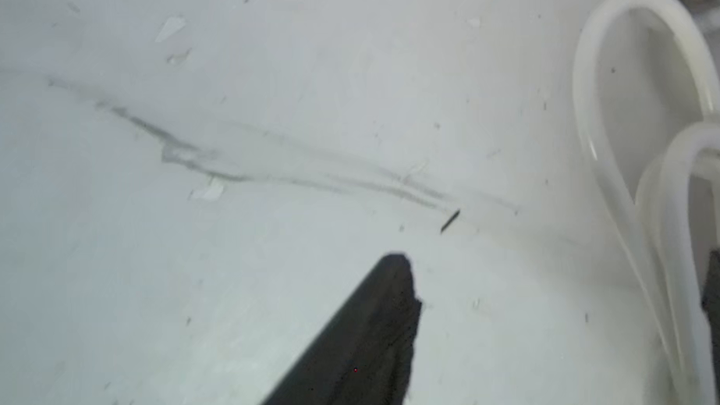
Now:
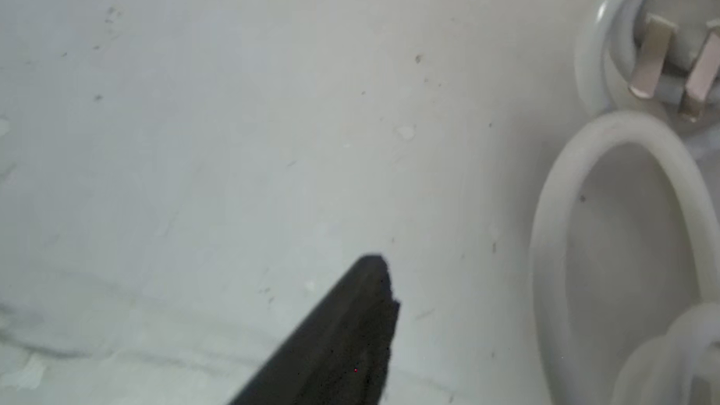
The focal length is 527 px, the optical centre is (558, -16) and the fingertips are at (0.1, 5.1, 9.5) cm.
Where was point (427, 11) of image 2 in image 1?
out of view
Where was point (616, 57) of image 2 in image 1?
out of view
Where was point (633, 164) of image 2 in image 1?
[652, 43]
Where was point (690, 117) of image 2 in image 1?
out of view
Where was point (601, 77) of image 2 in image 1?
out of view
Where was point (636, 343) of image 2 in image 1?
[651, 158]
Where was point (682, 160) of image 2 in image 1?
[684, 19]
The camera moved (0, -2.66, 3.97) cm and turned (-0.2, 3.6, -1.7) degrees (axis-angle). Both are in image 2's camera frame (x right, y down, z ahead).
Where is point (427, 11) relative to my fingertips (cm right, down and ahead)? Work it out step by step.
Match in image 1: out of view, so can't triangulate
Estimated depth ≈ 15.3 cm
Right of the camera = (x - centre x) × depth / focal length = (427 - 558) × 15.3 / 527 = -3.8 cm
Down from the camera = (y - centre y) × depth / focal length = (11 - (-16)) × 15.3 / 527 = 0.8 cm
Offset = (right, down, depth) - fingertips = (-3.8, 0.8, 15.3) - (0.1, 5.1, 9.5) = (-3.9, -4.3, 5.8) cm
Would the fingertips close on that exact spot? no
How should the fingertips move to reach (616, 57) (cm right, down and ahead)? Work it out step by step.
Match in image 1: out of view, so can't triangulate
Estimated depth ≈ 13.1 cm
Right of the camera = (x - centre x) × depth / focal length = (616 - 558) × 13.1 / 527 = 1.4 cm
Down from the camera = (y - centre y) × depth / focal length = (57 - (-16)) × 13.1 / 527 = 1.8 cm
Offset = (right, down, depth) - fingertips = (1.4, 1.8, 13.1) - (0.1, 5.1, 9.5) = (1.3, -3.3, 3.6) cm
Would the fingertips close on that exact spot? no
